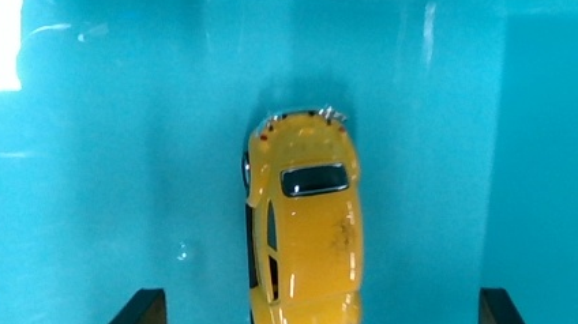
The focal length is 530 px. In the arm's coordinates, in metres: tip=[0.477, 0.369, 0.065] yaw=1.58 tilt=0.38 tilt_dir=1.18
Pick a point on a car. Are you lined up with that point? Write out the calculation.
Car: at (306, 249)
Where the gripper would land: (299, 252)
Offset right in the picture ≈ 0.003 m
Offset up in the picture ≈ 0.001 m
Picture right, in the arm's axes = (cos(yaw), sin(yaw)) = (cos(1.58), sin(1.58)) = (-0.009, 1.000)
Picture up, in the arm's axes = (-sin(yaw), cos(yaw)) = (-1.000, -0.009)
Move = offset right × picture right + offset up × picture up = 0.003 × (-0.009, 1.000) + 0.001 × (-1.000, -0.009) = (-0.001, 0.003) m
Target = tip + move = (0.477, 0.369) + (-0.001, 0.003) = (0.476, 0.372) m
Length of the move = √((-0.001)² + 0.003²) = 0.003 m
Lined up (within 0.02 m)? 0.003 < 0.02, so yes
